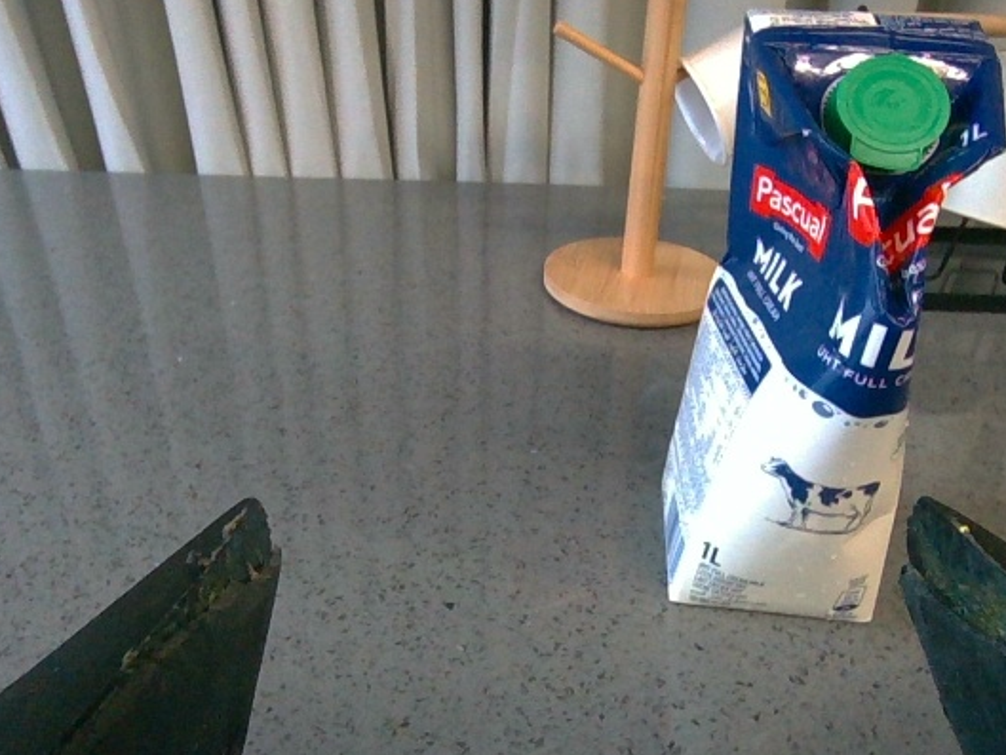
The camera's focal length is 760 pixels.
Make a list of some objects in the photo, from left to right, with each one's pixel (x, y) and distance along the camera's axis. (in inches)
- white mug: [706, 99]; 17.0 in
- blue white milk carton: [782, 474]; 9.0 in

